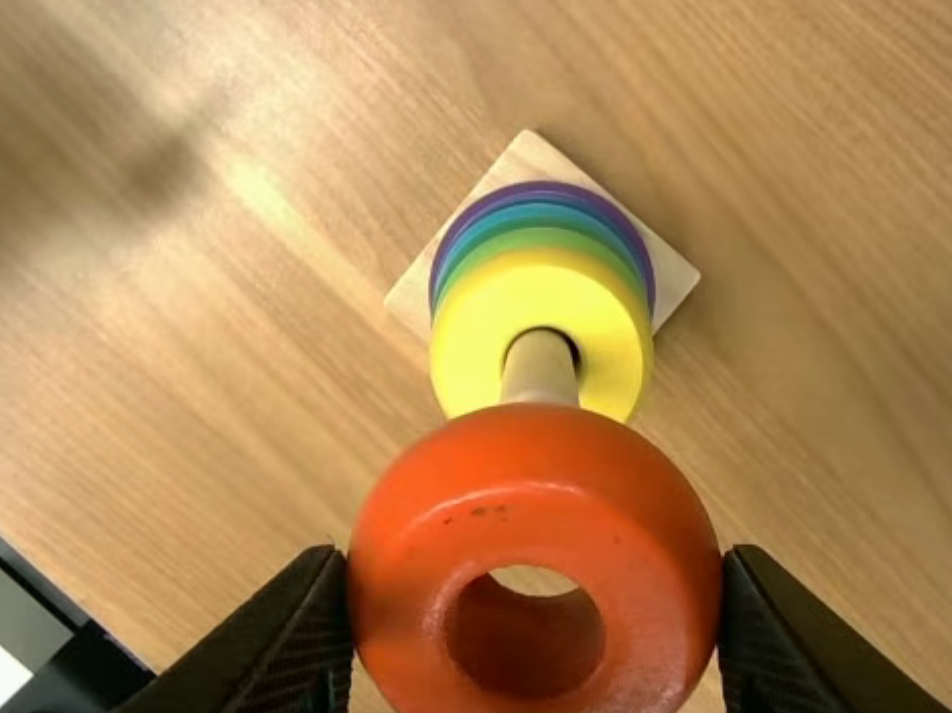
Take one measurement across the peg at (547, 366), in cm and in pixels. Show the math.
Actual span ~ 1.4 cm
Endpoints: (503, 364), (576, 368)
Span in the image = sqrt((576 - 503)**2 + (368 - 364)**2) = 73 px
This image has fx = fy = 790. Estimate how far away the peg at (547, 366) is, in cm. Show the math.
Depth = focal length * actual span / span in the image = 790 * 1.4 / 73 = 15.2 cm
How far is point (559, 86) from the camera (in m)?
0.293
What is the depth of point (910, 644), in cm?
33.1
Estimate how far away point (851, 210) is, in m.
0.300
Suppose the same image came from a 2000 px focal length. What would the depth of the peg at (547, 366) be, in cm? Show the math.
Depth = focal length * actual span / span in the image = 2000 * 1.4 / 73 = 38.4 cm
